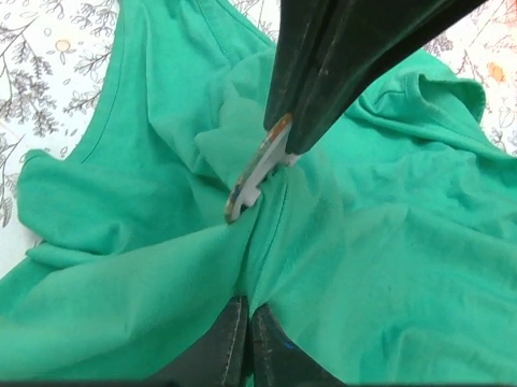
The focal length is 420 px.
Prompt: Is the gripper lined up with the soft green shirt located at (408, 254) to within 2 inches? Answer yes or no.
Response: No

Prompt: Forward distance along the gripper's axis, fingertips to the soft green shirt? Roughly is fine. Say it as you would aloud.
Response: Four inches

